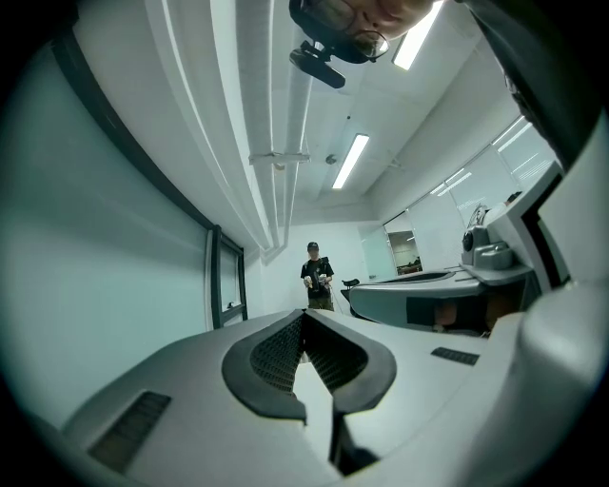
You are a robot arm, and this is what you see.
Can you tell if the point at [353, 241] is more than 20 feet away from the camera?
A) Yes
B) No
B)
Is it the point at [224, 195] or the point at [389, 227] that's farther from the camera?
A) the point at [224, 195]
B) the point at [389, 227]
B)
Report the depth value at the point at [418, 189].
A) 12.9 feet
B) 8.1 feet
C) 5.1 feet
B)
Estimate the distance between the camera and the point at [373, 278].
A) 22.0 feet
B) 44.3 feet
C) 10.9 feet
D) 89.3 feet
C)
How far is the point at [215, 292] from where the picture was taken?
A) 1.7 feet
B) 3.6 feet
C) 2.5 feet
B)
Compute the depth of the point at [204, 290] in camera coordinates.
A) 3.5 feet
B) 1.9 feet
A)
Next, the distance between the point at [389, 227] and the point at [224, 195].
A) 14.1 feet
B) 8.9 feet
A)
